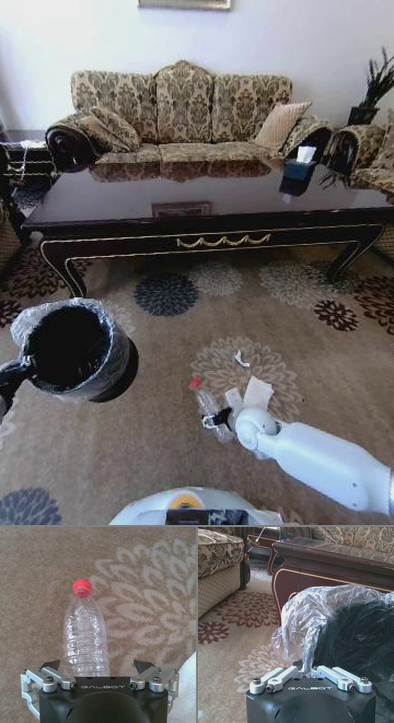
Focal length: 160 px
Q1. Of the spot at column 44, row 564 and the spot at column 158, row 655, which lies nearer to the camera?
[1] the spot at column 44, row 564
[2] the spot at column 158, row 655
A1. 2

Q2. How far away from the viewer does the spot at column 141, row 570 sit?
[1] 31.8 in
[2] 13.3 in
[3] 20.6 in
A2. 2

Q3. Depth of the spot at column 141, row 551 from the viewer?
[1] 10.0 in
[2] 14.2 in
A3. 2

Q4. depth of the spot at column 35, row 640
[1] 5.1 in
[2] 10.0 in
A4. 2

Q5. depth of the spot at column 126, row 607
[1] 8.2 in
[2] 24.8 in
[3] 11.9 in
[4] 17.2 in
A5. 3

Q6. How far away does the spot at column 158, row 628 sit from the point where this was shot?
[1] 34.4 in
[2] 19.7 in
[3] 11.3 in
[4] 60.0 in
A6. 3

